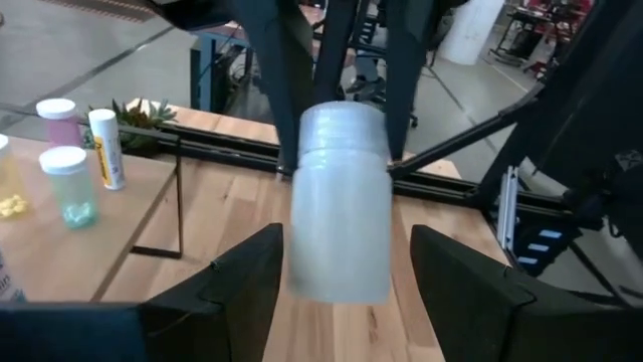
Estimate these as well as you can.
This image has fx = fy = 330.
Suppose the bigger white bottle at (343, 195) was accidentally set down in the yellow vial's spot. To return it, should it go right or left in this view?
right
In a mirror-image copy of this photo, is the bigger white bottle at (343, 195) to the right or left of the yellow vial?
left
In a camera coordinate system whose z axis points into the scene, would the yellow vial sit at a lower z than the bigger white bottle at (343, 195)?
no
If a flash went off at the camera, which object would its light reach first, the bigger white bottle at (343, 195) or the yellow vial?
the bigger white bottle
